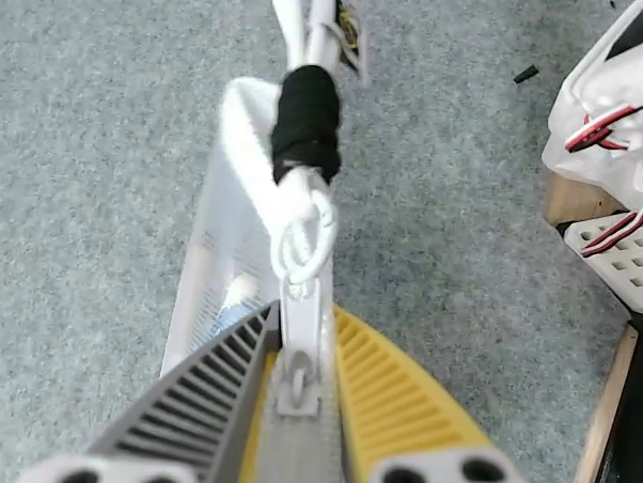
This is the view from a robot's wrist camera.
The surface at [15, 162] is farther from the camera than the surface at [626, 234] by 0.140 m.
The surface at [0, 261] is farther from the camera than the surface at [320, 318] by 0.224 m.
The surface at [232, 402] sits 0.112 m from the camera.
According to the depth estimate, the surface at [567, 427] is 0.251 m from the camera.
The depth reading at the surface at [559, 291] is 0.266 m.
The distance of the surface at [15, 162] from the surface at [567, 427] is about 0.427 m.
